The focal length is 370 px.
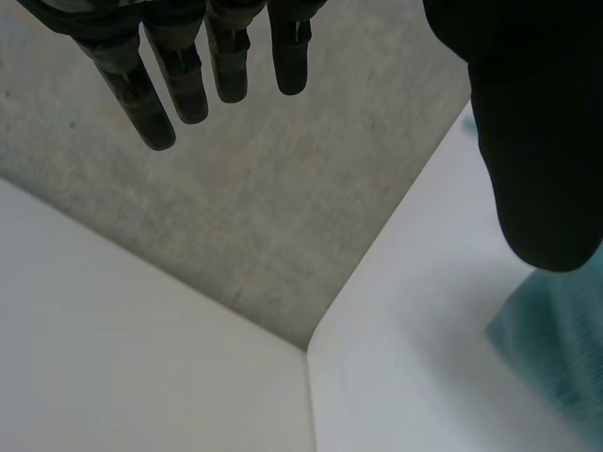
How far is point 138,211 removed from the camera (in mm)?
553

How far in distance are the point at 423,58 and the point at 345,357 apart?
0.421 m

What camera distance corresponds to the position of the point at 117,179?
542 millimetres

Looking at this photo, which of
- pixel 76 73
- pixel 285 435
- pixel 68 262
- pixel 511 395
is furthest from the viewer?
pixel 76 73

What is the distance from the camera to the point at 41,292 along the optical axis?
376mm

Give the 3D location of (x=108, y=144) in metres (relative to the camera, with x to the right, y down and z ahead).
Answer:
(-0.280, -0.123, 0.532)

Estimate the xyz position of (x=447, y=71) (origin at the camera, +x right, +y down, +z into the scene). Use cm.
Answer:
(20.7, -22.6, 52.5)

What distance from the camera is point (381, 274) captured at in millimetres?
479

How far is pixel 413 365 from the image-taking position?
1.025 feet

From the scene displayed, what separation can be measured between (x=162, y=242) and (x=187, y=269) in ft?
0.183

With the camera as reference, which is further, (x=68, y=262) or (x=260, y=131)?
(x=260, y=131)

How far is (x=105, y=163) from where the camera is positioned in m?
0.537

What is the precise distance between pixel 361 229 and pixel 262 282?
0.573ft

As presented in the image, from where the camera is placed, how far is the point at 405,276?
0.416m

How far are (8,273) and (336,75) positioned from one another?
46.1 centimetres

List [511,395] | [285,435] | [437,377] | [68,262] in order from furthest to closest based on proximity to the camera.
1. [68,262]
2. [285,435]
3. [437,377]
4. [511,395]

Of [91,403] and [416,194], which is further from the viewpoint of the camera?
[416,194]

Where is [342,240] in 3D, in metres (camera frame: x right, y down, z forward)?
(0.062, 0.018, 0.571)

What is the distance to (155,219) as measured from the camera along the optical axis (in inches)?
21.90

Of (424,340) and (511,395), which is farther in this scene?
(424,340)

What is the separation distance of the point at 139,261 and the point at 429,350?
1.330 ft

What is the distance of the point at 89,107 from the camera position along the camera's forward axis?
521 mm

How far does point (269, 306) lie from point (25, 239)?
1.104ft
